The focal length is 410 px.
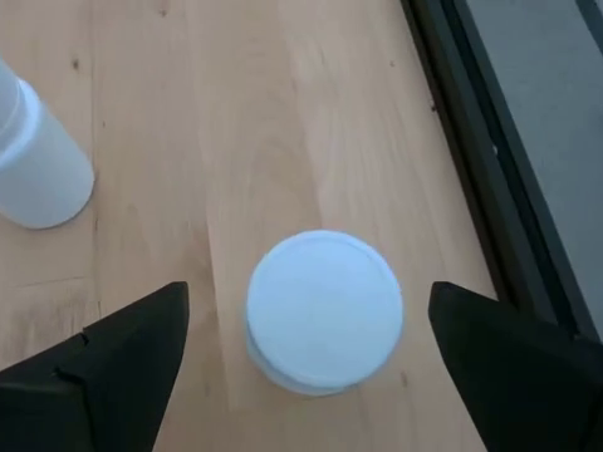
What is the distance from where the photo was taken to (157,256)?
17.4 centimetres

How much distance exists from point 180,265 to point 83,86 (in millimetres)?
107

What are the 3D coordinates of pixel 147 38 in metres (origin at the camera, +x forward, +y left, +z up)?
(0.210, 0.082, 0.100)

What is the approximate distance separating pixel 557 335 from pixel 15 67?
0.805ft

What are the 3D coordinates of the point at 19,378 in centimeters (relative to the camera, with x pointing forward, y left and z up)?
(5.4, 4.0, -2.2)

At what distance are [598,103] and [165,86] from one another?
138.9 centimetres

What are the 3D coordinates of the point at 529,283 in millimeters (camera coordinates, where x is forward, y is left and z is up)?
(168, -90, -23)

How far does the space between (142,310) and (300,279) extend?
41 mm

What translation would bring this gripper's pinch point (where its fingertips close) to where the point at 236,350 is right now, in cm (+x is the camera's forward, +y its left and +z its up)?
(5.6, 2.8, -3.2)

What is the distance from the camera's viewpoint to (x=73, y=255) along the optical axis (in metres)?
0.169

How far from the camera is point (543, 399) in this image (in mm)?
71

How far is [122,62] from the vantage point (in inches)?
7.99

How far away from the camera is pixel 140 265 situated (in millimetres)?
171

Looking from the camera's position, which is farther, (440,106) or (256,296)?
(440,106)

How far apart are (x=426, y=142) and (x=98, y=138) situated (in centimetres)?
16.1

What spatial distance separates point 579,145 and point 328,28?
1.193 meters

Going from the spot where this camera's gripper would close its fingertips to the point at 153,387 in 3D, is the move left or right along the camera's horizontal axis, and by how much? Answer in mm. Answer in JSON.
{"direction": "left", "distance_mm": 32}

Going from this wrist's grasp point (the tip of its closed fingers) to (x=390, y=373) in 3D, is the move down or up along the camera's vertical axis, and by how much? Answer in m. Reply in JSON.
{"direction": "down", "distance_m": 0.042}

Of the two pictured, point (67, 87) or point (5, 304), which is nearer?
point (5, 304)

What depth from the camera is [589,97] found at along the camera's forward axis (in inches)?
48.05

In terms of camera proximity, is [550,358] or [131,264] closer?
[550,358]

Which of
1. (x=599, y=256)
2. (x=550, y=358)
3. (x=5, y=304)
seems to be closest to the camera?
(x=550, y=358)

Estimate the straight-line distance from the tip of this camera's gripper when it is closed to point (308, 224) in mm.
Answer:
81

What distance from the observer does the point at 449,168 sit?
0.205 meters

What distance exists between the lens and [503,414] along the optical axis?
0.081 metres

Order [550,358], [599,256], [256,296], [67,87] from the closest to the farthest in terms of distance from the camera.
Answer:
[550,358]
[256,296]
[67,87]
[599,256]

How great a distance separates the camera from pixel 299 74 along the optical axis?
21.4cm
